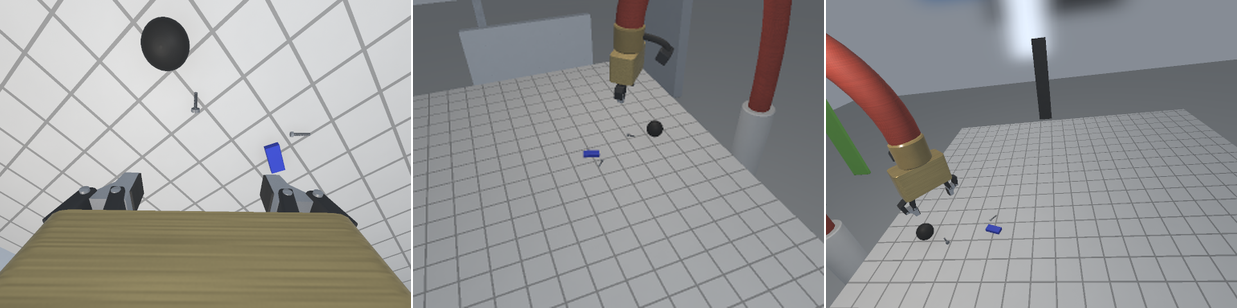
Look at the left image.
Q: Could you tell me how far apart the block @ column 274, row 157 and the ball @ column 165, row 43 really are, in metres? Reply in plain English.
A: The distance of the block @ column 274, row 157 from the ball @ column 165, row 43 is about 0.176 metres.
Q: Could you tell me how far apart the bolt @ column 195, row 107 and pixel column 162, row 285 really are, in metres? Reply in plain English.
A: The distance of the bolt @ column 195, row 107 from pixel column 162, row 285 is about 0.200 metres.
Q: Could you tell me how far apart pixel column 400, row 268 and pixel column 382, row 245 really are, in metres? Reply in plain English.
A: The distance of pixel column 400, row 268 from pixel column 382, row 245 is about 0.093 metres.
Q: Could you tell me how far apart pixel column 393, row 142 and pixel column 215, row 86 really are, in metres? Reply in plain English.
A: The distance of pixel column 393, row 142 from pixel column 215, row 86 is about 0.231 metres.
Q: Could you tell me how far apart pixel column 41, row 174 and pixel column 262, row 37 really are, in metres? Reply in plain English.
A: The distance of pixel column 41, row 174 from pixel column 262, row 37 is about 0.330 metres.
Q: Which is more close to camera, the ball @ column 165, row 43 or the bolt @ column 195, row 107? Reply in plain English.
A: Depth-wise, of the ball @ column 165, row 43 and the bolt @ column 195, row 107, the nearer is the ball.
